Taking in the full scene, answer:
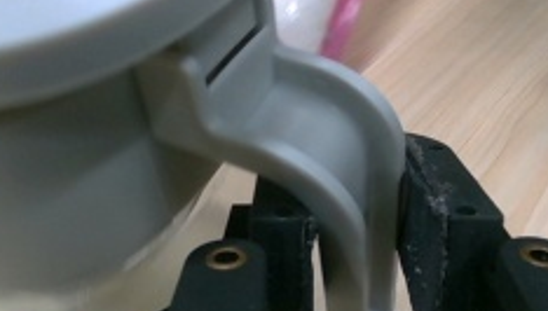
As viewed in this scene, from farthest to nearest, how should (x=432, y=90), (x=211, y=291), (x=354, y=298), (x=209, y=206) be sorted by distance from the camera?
1. (x=432, y=90)
2. (x=209, y=206)
3. (x=354, y=298)
4. (x=211, y=291)

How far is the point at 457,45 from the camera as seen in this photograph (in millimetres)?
242

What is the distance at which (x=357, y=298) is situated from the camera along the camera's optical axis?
8.4 centimetres

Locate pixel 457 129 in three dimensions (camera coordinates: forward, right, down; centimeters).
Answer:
(20.1, 7.5, -1.0)

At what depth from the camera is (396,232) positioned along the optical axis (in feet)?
0.291

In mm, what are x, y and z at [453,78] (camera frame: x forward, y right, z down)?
(225, 82, -35)

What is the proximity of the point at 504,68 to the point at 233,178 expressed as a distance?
137 mm

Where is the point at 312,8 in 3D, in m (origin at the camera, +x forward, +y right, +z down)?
(0.198, 0.016, -0.058)

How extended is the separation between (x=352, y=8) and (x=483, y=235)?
0.515ft

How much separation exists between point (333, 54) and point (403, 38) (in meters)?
0.057

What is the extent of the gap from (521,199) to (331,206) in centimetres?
12.8

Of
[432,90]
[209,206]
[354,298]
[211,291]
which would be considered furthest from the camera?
[432,90]

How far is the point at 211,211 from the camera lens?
179 millimetres

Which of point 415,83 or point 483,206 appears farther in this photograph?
point 415,83

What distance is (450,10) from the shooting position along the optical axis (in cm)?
26.4

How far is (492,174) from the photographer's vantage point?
0.184 m

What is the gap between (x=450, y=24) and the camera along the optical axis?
0.836ft

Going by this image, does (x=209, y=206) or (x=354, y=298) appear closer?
(x=354, y=298)

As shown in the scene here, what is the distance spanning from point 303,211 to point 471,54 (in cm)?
19.2

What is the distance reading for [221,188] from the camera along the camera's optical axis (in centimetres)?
18.5

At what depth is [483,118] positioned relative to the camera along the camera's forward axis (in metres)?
0.205

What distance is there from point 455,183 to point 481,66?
0.171 m

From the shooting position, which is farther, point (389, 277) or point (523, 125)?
point (523, 125)
